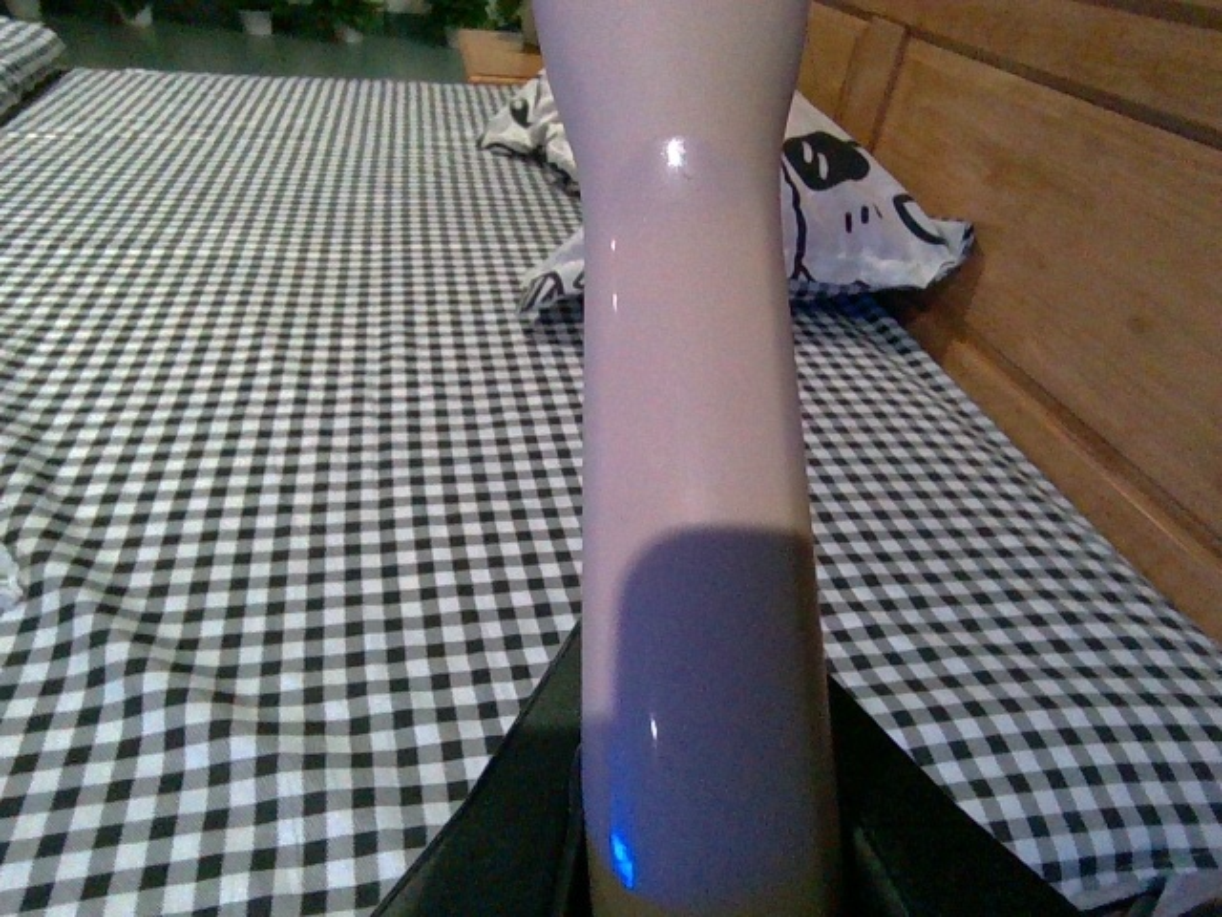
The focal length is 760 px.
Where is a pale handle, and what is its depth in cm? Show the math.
Pixel: (688, 383)
Opposite edges: (584, 462), (803, 454)
Size in the image = √((803 - 584)² + (462 - 454)²) = 219 px
Actual size ≈ 2.3 cm
Depth = focal length × actual size / size in the image = 760 × 2.3 / 219 = 8.0 cm
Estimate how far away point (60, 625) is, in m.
0.39
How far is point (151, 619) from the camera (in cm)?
41.1
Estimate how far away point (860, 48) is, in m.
0.84
